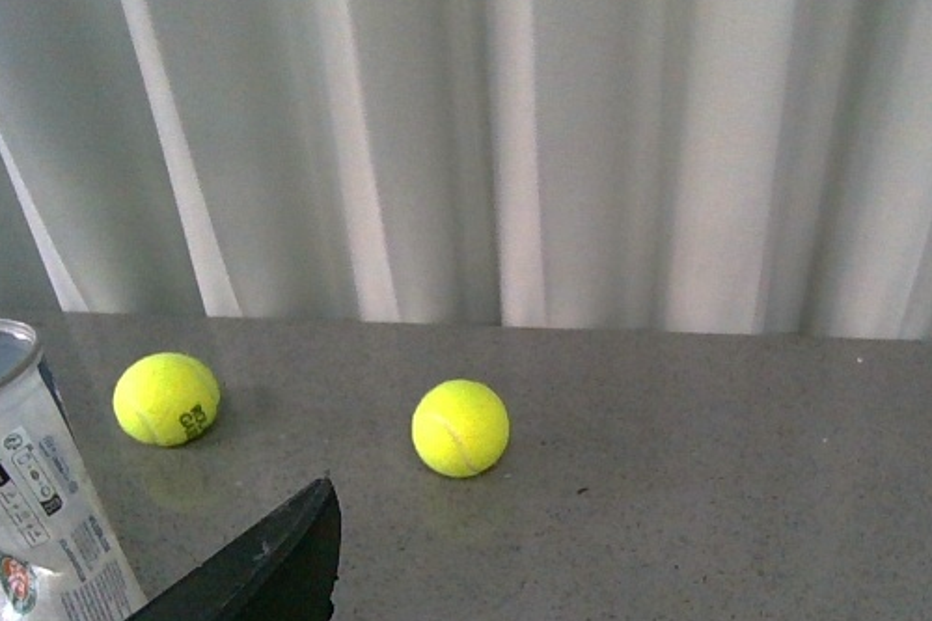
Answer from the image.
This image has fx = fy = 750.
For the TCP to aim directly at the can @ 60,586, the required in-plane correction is 20.8 cm to the left and 15.6 cm down.
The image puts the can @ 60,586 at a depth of 28.5 cm.
